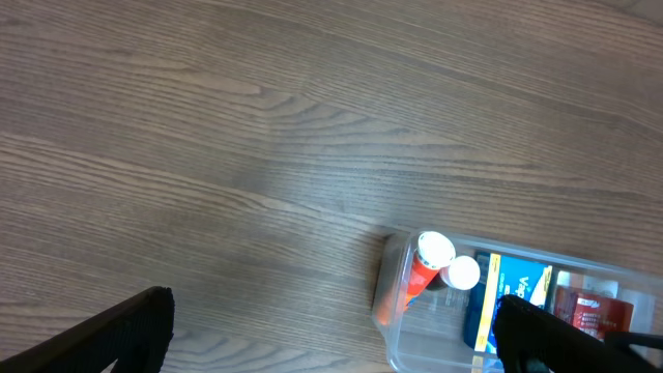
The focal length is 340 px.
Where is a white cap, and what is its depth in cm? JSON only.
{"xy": [461, 274], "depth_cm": 29.4}
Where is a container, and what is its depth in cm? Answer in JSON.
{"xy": [422, 332], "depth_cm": 40.2}
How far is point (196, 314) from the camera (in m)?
0.365
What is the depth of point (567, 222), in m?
0.447
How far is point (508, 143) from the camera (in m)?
0.440
